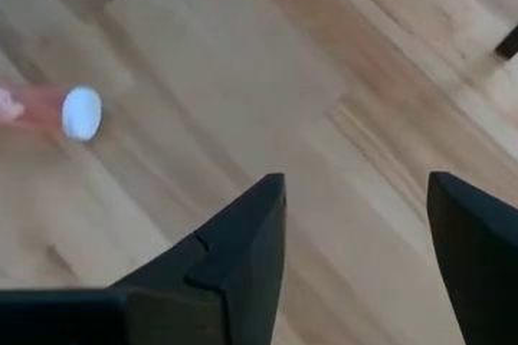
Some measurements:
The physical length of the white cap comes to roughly 2.8 centimeters.
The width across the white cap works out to 1.9 centimeters.
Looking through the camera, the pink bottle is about 25.6 centimeters away.
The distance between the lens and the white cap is 24.1 centimeters.
